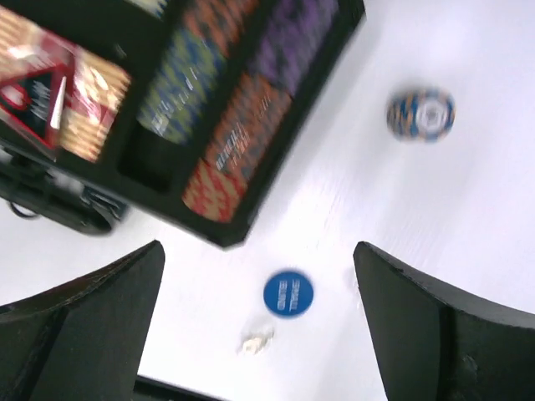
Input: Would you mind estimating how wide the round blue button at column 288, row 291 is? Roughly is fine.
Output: ~5cm
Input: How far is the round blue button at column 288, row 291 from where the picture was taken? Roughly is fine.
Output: ~32cm
